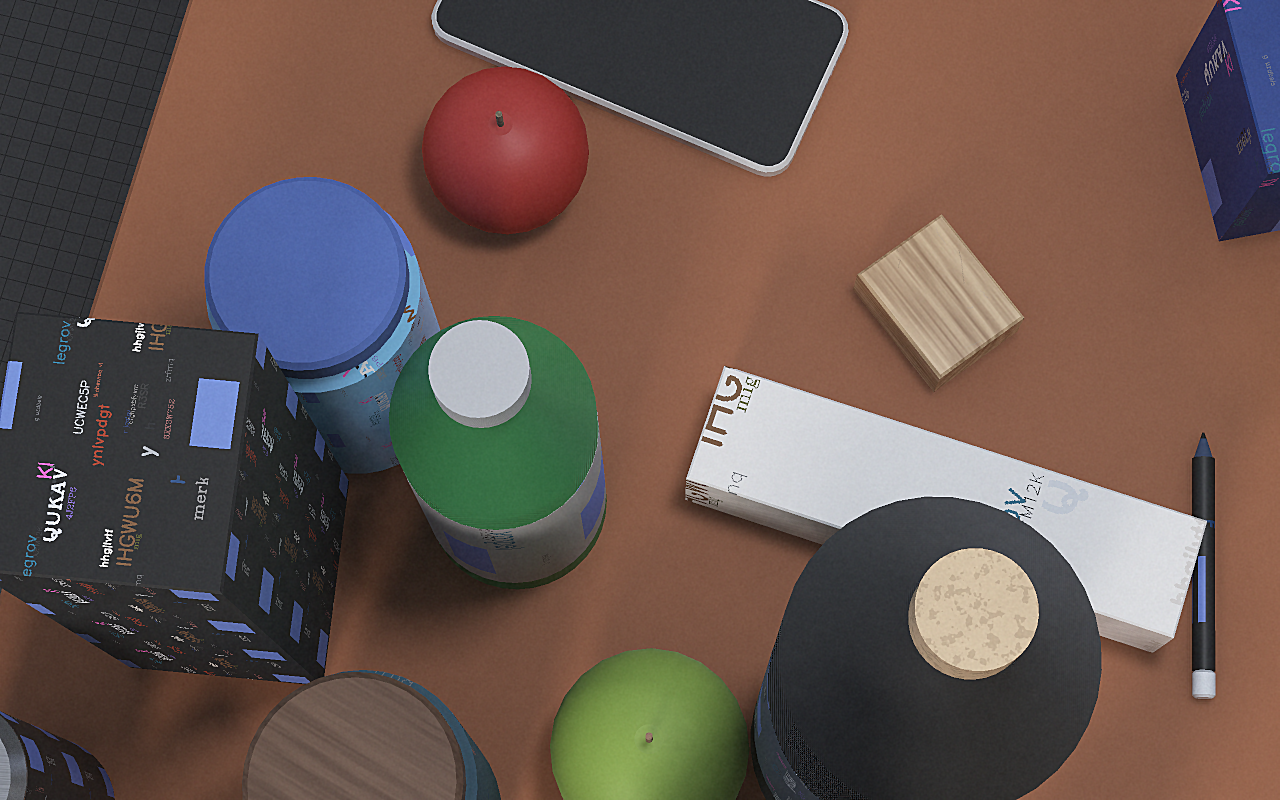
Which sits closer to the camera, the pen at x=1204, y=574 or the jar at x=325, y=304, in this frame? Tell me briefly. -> The jar is nearer the lens.
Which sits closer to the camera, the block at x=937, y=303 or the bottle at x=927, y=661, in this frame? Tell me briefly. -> The bottle is nearer the lens.
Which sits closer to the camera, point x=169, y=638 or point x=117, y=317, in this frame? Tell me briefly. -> Point x=169, y=638 is nearer the lens.
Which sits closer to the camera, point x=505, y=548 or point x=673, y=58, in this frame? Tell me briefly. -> Point x=505, y=548 is nearer the lens.
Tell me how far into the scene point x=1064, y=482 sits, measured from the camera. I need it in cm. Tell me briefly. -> 86.8 centimetres.
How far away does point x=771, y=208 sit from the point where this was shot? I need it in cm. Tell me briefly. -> Around 93.5 centimetres.
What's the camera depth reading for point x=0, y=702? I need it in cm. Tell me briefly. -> Roughly 89.2 centimetres.
